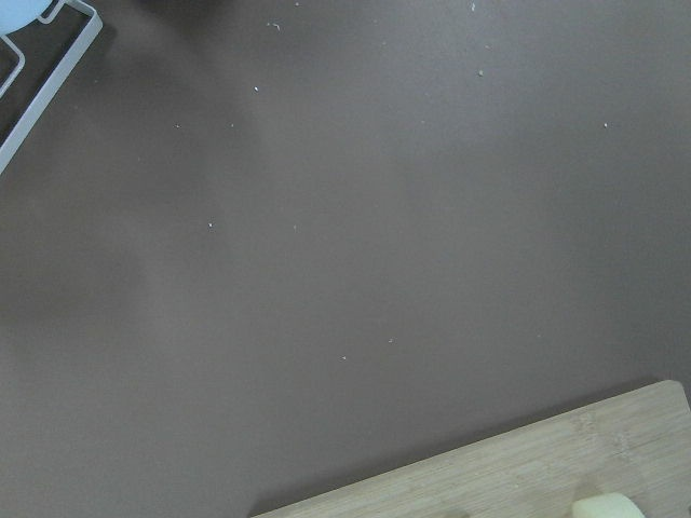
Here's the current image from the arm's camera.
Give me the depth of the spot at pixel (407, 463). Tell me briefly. Close to 34.9 centimeters.
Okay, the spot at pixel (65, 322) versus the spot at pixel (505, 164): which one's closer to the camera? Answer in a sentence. It's the spot at pixel (65, 322).
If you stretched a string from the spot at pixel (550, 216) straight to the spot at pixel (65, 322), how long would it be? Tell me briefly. approx 36.3 centimeters
